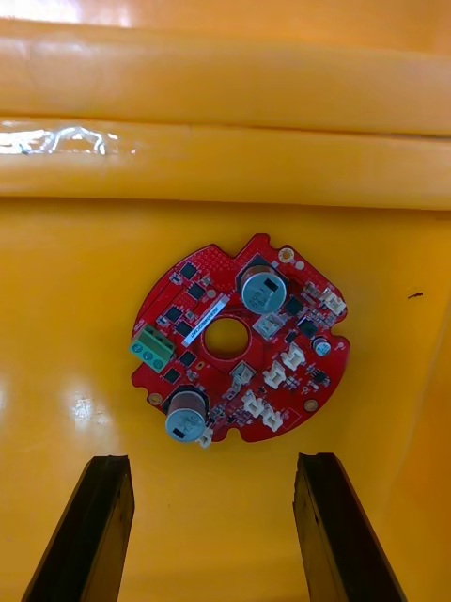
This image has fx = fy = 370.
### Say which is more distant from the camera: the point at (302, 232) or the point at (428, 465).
the point at (428, 465)

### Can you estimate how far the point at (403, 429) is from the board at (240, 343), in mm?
112 millimeters

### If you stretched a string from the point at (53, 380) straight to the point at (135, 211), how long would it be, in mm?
83 millimeters

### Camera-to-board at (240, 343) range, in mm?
164 millimeters

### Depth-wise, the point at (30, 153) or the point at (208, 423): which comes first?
the point at (30, 153)

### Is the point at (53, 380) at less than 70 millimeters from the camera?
no

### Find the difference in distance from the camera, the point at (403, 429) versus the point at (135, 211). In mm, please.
61 millimeters

